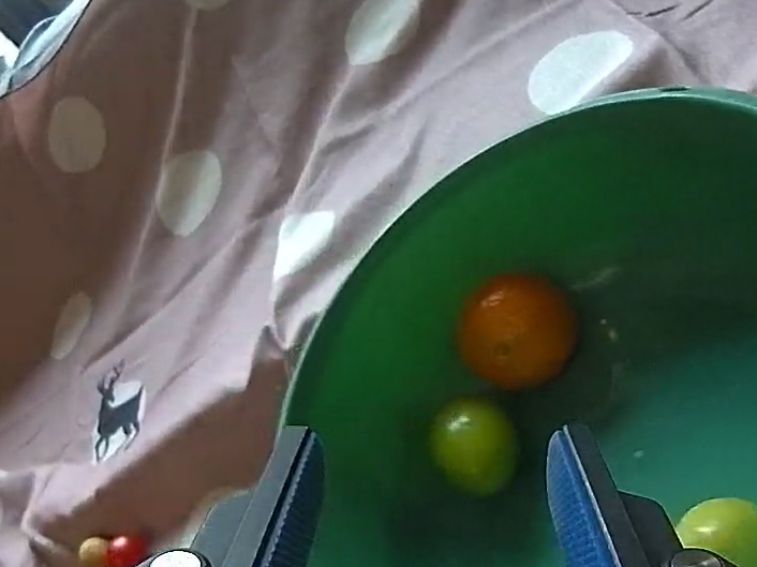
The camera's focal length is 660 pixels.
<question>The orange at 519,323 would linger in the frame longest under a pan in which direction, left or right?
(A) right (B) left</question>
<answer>A</answer>
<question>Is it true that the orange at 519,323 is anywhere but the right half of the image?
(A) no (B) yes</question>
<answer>A</answer>
